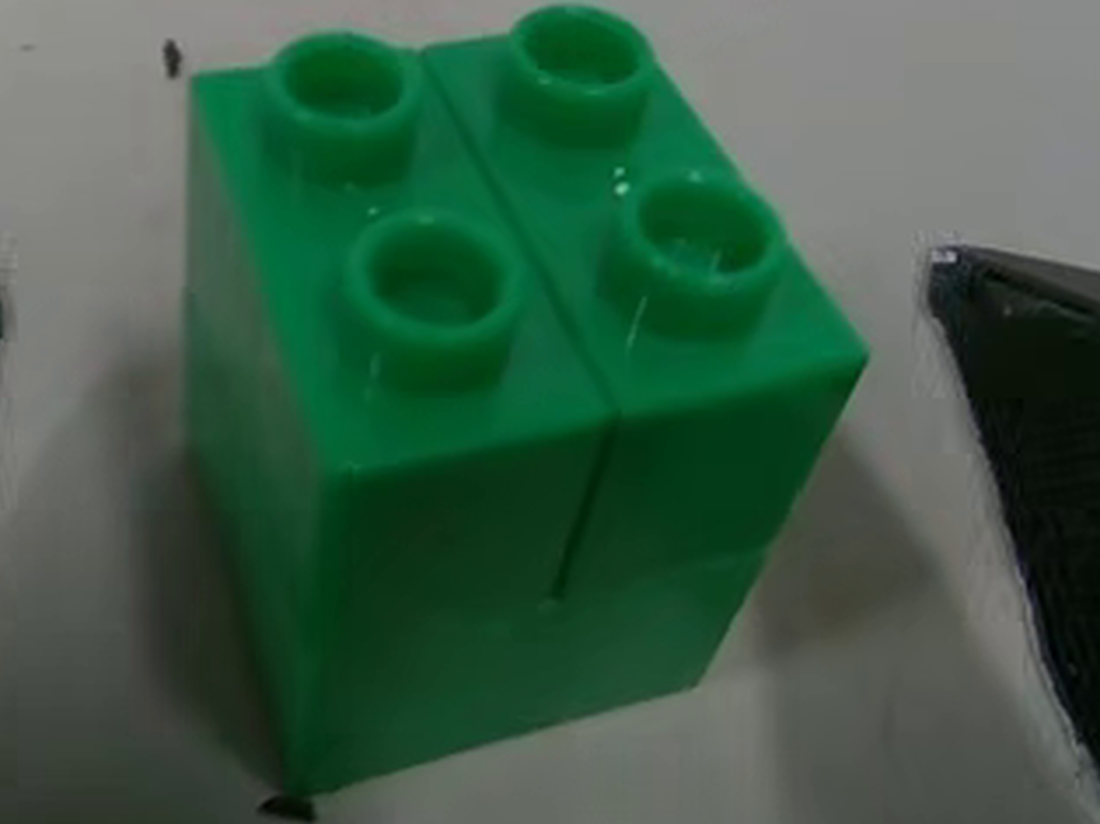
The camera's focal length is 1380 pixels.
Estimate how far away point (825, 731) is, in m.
0.102
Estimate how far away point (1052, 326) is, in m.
0.086
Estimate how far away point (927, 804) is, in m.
0.098
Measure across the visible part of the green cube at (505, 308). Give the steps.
Real span ≈ 5.1 cm
Opposite edges: (441, 42), (604, 711)
Span in the image = sqrt((604 - 441)^2 + (711 - 42)^2) = 689 px
